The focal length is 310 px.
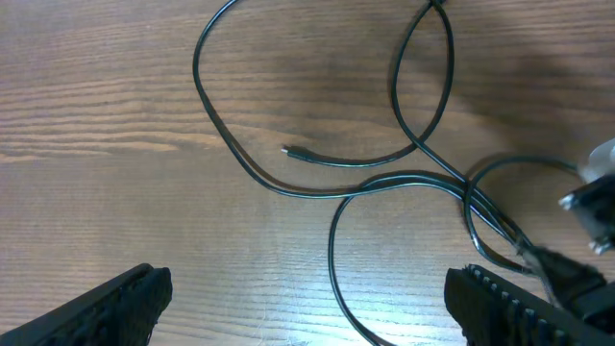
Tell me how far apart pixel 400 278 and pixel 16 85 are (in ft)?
1.470

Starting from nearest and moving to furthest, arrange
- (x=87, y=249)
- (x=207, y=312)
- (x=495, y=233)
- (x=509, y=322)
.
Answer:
(x=509, y=322) → (x=495, y=233) → (x=207, y=312) → (x=87, y=249)

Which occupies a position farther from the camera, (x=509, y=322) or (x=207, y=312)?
(x=207, y=312)

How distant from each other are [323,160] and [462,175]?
0.404 ft

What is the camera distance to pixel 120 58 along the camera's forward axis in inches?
12.86

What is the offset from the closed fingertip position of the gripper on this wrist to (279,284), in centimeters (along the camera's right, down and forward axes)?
(-2.7, 6.8, 18.9)

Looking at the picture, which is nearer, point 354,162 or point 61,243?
point 354,162

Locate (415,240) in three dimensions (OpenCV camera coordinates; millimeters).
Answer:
(92, 59, 272)

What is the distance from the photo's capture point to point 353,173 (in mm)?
285

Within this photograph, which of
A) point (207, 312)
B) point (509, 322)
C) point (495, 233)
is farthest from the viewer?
point (207, 312)

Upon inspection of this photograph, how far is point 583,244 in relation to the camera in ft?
0.837

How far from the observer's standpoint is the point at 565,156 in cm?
26.3

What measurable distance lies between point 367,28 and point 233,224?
0.739 feet

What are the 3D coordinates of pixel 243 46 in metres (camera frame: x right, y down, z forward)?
(-0.066, -0.126, 0.310)

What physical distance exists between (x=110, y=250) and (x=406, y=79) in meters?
0.331

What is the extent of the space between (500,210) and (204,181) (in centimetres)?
26.9

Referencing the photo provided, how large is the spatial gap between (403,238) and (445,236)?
0.036 metres

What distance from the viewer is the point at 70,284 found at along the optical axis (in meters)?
0.309

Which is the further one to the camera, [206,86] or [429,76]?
[206,86]

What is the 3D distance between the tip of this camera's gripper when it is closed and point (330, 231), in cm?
18.9

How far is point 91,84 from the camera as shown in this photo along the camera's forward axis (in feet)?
1.076

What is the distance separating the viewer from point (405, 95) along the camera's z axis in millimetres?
285

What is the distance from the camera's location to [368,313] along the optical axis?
272mm

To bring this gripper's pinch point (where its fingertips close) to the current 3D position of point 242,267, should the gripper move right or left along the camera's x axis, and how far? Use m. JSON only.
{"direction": "left", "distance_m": 0.061}

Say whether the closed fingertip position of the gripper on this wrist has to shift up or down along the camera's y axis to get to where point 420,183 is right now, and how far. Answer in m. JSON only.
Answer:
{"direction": "up", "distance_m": 0.025}

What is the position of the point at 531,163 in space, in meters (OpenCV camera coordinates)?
(0.191, -0.008, 0.266)

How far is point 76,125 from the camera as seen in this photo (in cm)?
32.6
